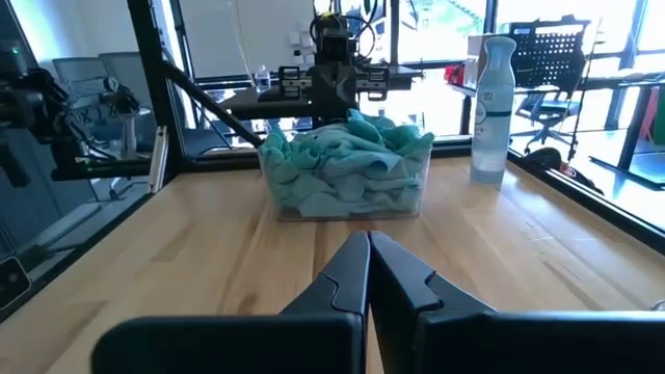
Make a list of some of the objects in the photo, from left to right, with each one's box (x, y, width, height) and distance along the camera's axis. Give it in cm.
1. white whiteboard: [180, 0, 134, 78]; 333.8 cm
2. teal cloth: [259, 109, 175, 109]; 45.7 cm
3. clear plastic bin: [260, 150, 171, 70]; 49.4 cm
4. clear water bottle: [471, 36, 45, 148]; 54.1 cm
5. black office chair: [511, 94, 69, 60]; 311.7 cm

